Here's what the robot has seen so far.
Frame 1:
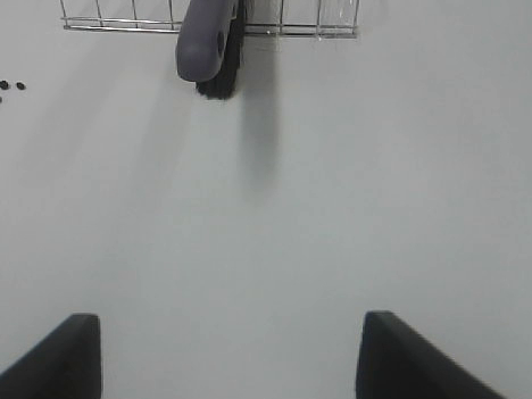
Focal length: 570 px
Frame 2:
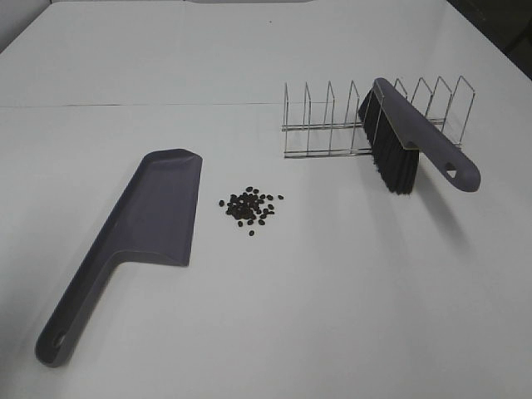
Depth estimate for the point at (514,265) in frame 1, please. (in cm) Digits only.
41.4

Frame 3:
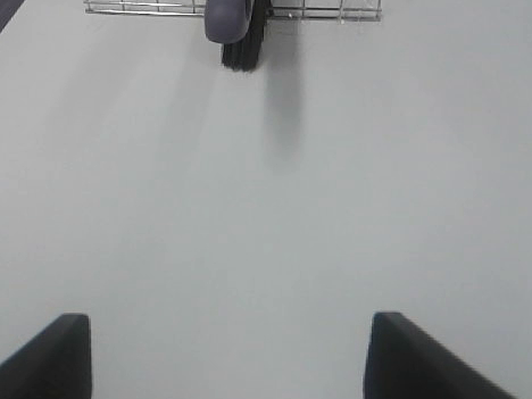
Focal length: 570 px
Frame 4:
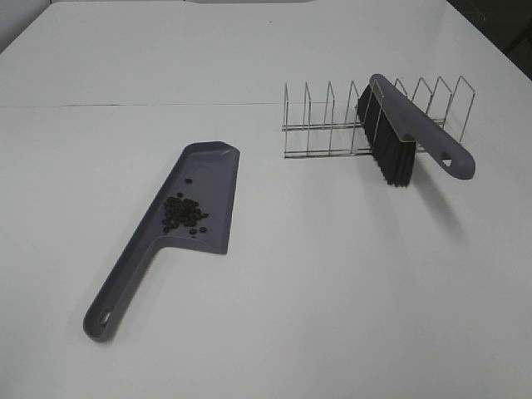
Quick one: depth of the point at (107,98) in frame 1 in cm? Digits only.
51.2

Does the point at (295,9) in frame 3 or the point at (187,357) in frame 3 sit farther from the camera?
point at (295,9) in frame 3

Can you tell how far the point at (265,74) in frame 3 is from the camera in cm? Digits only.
52.2

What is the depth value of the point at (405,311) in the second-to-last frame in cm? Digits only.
38.2

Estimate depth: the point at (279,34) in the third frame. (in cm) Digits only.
55.9

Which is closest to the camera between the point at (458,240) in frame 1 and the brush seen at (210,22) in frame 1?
brush seen at (210,22) in frame 1

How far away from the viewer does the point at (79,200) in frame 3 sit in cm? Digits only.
43.3

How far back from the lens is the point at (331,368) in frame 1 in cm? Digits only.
36.1

